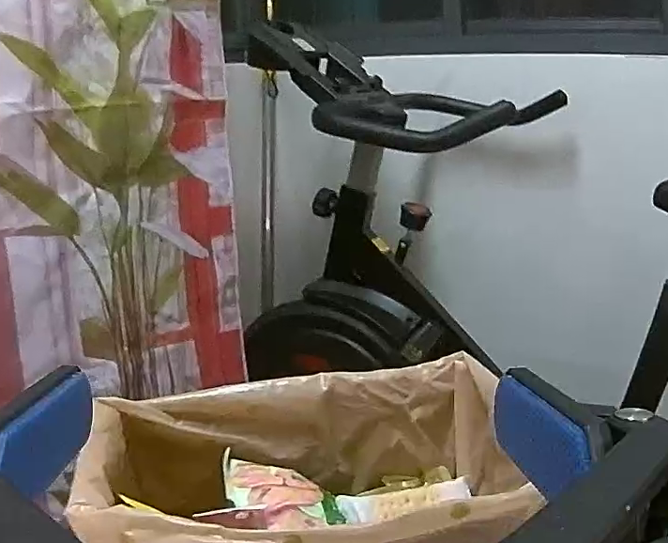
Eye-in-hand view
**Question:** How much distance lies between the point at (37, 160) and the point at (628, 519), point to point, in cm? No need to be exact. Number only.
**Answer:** 76

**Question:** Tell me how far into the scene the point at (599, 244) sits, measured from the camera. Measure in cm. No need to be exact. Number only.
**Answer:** 127

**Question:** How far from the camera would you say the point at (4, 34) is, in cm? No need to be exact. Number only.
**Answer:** 66

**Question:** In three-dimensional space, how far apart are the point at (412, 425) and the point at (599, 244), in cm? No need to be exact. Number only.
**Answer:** 85

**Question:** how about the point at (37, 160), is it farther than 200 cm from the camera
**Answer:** No

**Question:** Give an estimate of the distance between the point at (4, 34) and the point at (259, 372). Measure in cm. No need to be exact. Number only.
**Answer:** 89

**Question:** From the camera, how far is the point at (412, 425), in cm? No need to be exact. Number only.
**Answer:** 56

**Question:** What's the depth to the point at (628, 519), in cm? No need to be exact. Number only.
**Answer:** 8

